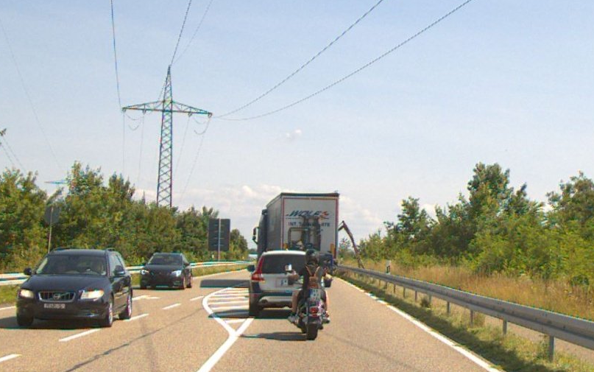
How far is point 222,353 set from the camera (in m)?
17.5

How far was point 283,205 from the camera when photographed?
172 ft

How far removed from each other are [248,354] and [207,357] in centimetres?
86

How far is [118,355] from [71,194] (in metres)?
51.6

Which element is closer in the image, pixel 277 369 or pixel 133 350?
pixel 277 369

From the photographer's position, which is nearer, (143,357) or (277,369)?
(277,369)

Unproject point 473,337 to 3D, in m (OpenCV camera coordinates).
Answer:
(3.10, 2.54, 20.68)

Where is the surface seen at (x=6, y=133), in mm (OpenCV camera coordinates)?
(-10757, -1841, 44917)

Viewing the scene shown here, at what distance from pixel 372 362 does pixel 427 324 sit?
922cm

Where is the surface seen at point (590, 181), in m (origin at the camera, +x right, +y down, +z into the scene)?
(16.29, -0.26, 65.29)

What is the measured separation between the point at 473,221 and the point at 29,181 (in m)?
30.5

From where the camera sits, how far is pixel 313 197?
173 feet

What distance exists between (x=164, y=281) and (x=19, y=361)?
3224cm

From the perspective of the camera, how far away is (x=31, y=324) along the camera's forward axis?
79.4 feet

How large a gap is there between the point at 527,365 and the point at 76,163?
55.3 meters

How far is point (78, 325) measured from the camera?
24138 mm

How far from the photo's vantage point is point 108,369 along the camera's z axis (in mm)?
15148

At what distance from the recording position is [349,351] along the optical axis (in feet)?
59.7

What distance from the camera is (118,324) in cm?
2436

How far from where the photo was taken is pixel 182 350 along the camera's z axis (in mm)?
18115
